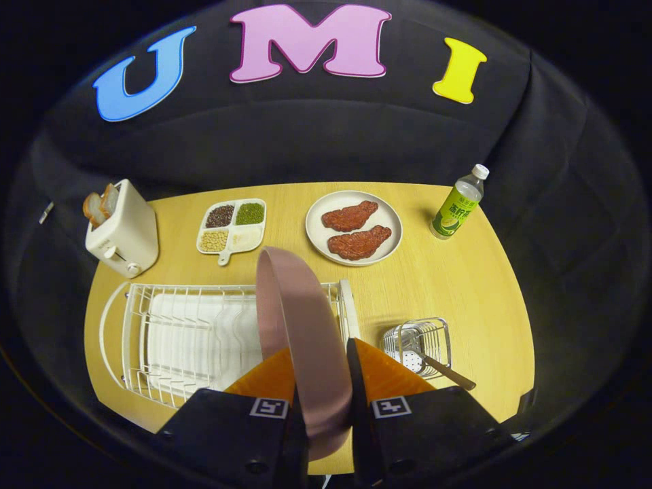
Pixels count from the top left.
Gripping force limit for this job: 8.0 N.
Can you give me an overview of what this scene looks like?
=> A light wooden table stands in front of a black cloth backdrop decorated with large colourful letters. On it are a toaster, a divided dish of seasonings or grains, a plate of meat, a bottle, a white dish rack and a small wire basket with a utensil in it. A gripper in the foreground is at work above the table.
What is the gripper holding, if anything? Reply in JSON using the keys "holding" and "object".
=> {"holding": true, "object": "pink plate or shallow dish"}
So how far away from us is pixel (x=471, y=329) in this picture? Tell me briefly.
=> Approximately 13.7 inches.
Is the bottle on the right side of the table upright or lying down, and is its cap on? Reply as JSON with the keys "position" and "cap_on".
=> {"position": "upright", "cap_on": true}
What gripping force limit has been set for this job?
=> The gripping force limit is 8.0 N.
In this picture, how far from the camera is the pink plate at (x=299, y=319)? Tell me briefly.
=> It's 4.0 inches away.
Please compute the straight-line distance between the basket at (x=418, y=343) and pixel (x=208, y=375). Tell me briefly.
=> About 14.2 inches apart.
